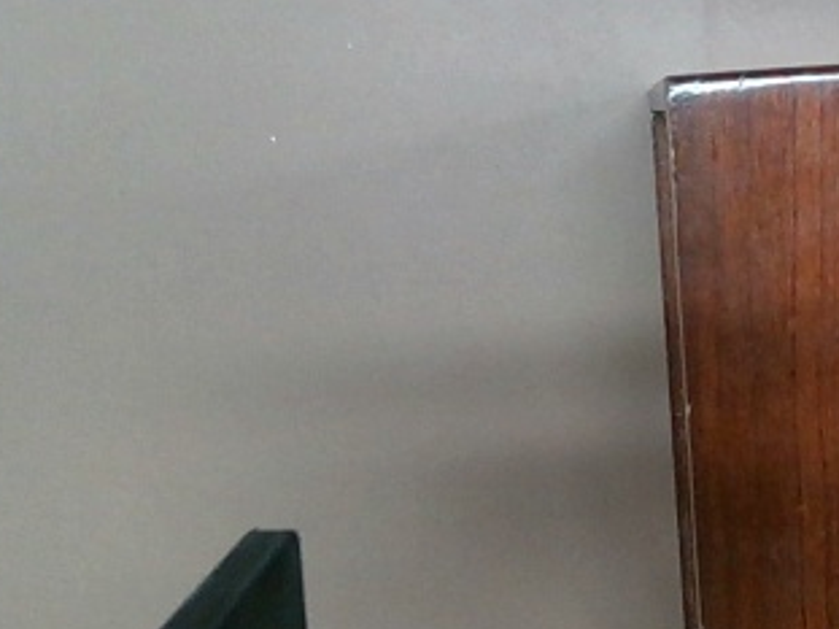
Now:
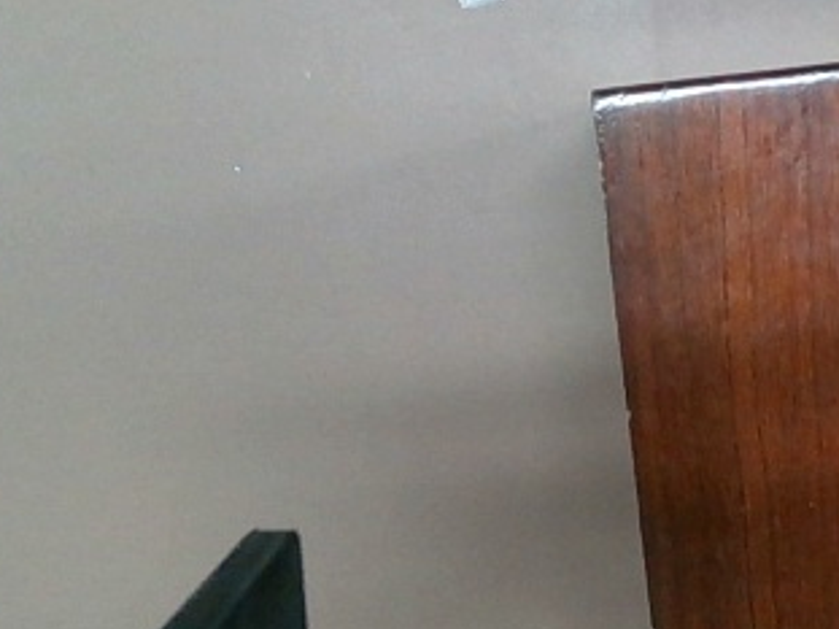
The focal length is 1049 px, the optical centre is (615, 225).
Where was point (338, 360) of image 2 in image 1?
[369, 337]
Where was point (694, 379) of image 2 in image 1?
[757, 375]
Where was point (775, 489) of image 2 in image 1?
[833, 491]
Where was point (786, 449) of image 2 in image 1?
out of view
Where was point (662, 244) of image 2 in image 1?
[731, 237]
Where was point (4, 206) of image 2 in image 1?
[33, 167]
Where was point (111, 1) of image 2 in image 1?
out of view
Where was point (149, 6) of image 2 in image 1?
out of view
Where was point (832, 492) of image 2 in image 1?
out of view
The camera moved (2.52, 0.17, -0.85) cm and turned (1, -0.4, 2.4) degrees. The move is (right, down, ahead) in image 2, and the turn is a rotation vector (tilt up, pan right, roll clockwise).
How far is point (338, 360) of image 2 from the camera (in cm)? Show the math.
Match in image 1: (369, 337)
Lens distortion: small
With the camera's turn undone = (369, 337) rotated by (-1, 0.4, -2.4) degrees = (381, 365)
Shift in x = 381 − 338 = 43 px
Pixels from centre = 381 − 615 = -234 px
Depth = (focal length × move right − pixels from centre × move ahead) / shift = (1049 × 2.52 − (-234) × (-0.85)) / 43 = (2643.48 − 198.9) / 43 = 2444.58 / 43 = 56.9 cm
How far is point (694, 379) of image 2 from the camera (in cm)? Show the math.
Match in image 1: (757, 375)
Lens distortion: small
With the camera's turn undone = (757, 375) rotated by (-1, 0.4, -2.4) degrees = (771, 388)
Shift in x = 771 − 694 = 77 px
Pixels from centre = 771 − 615 = 156 px
Depth = (focal length × move right − pixels from centre × move ahead) / shift = (1049 × 2.52 − 156 × (-0.85)) / 77 = (2643.48 − (-132.6)) / 77 = 2776.08 / 77 = 36.1 cm
